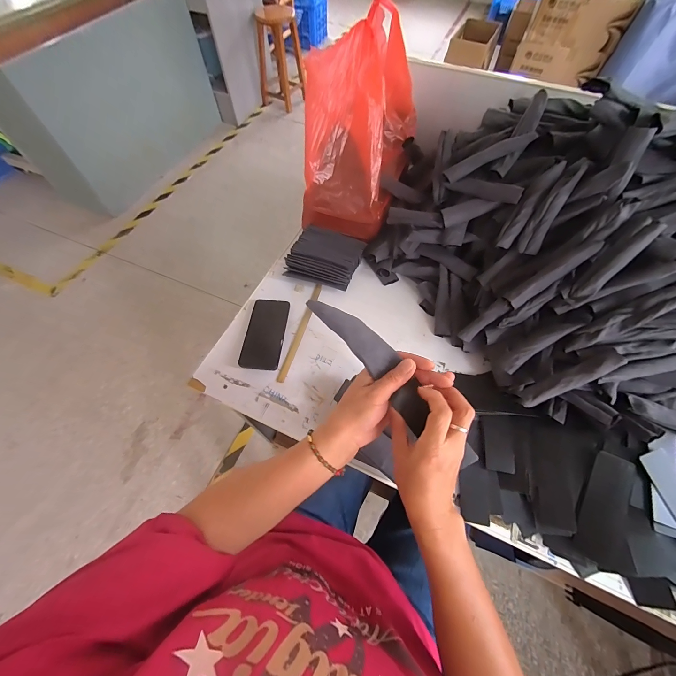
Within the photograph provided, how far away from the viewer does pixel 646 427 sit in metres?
0.469

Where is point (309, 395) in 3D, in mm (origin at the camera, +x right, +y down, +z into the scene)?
(-55, 113, 583)

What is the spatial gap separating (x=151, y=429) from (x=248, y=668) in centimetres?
130.1

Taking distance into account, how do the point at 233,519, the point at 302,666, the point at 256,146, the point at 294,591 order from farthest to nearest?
1. the point at 256,146
2. the point at 233,519
3. the point at 294,591
4. the point at 302,666

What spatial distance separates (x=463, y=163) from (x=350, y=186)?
0.230 m

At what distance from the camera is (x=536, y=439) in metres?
0.513

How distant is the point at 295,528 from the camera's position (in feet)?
1.506

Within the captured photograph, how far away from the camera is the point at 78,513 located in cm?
114.3

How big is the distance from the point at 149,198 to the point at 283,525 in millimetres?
2294

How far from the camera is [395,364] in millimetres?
356

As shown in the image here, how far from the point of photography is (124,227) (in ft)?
6.222

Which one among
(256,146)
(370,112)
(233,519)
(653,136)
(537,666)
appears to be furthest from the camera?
(256,146)

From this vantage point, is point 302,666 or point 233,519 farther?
point 233,519

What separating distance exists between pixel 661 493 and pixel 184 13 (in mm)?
3010

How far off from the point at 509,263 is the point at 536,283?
0.222 ft

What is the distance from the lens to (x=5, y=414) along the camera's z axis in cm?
143.3

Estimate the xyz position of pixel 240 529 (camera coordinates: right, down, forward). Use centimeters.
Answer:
(-11.3, 22.1, 34.6)

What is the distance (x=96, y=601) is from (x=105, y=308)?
1804 millimetres

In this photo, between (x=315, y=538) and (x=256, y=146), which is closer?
(x=315, y=538)

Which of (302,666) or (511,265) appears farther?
(511,265)

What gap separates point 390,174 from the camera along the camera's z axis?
706 mm

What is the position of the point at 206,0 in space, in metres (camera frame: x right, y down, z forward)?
(-0.800, -2.057, 1.826)

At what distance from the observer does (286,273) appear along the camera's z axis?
70.7 cm
